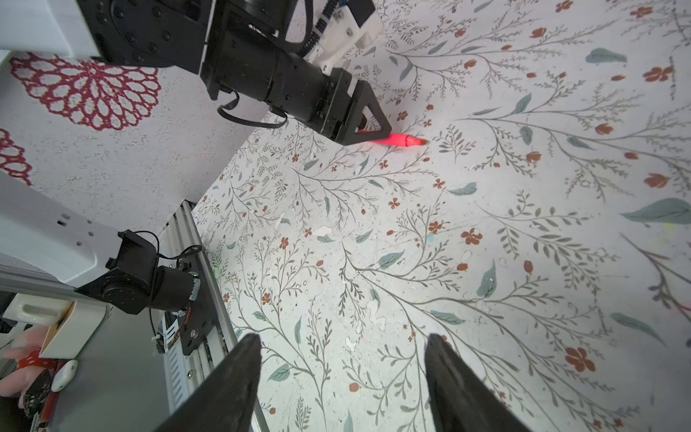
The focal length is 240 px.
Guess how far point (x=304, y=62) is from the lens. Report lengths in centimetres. 25.0
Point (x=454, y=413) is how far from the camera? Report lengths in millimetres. 73
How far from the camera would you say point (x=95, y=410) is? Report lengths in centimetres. 44.6
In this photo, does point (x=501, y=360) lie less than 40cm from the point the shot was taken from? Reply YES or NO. YES
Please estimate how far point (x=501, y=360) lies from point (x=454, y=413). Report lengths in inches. 5.9
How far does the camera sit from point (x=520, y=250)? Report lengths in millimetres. 206
